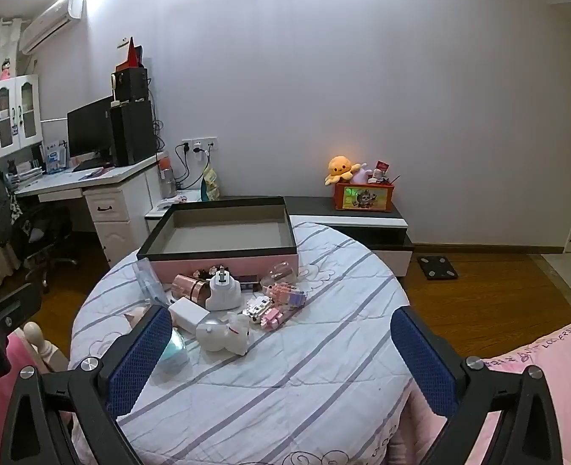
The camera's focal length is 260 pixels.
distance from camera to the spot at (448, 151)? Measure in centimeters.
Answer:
143.0
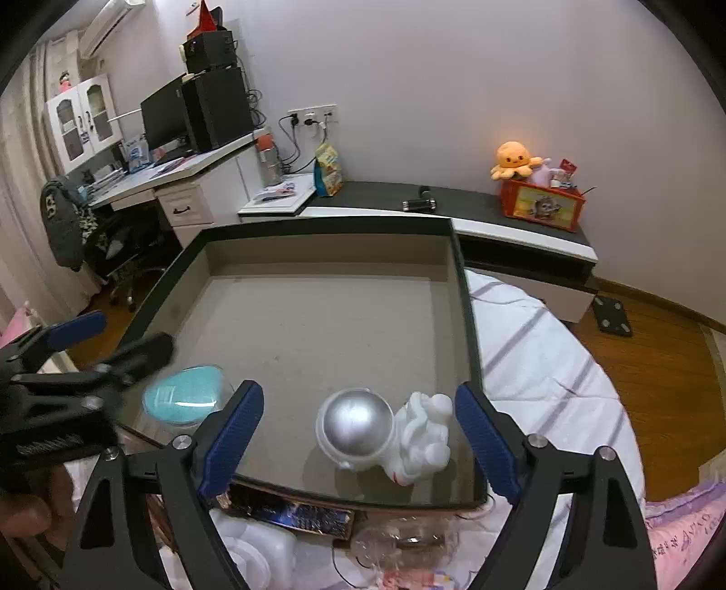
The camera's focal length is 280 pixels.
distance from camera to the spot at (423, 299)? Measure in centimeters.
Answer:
25.3
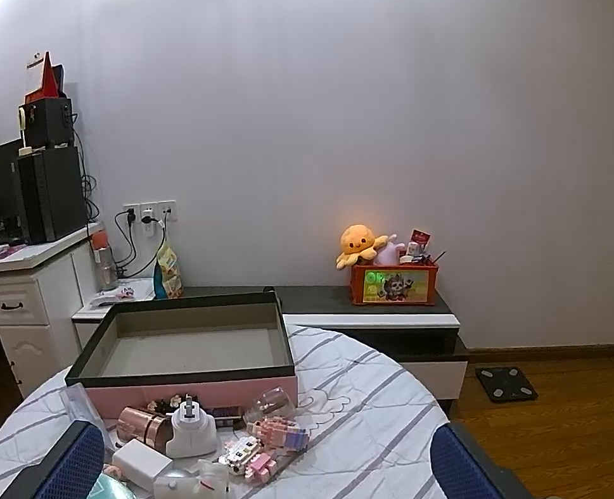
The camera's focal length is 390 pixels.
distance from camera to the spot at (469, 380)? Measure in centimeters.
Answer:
162.7
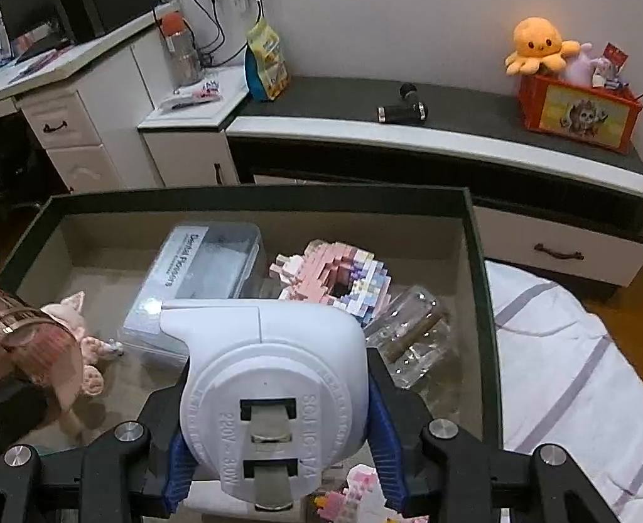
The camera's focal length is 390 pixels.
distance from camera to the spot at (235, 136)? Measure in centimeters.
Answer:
98.8
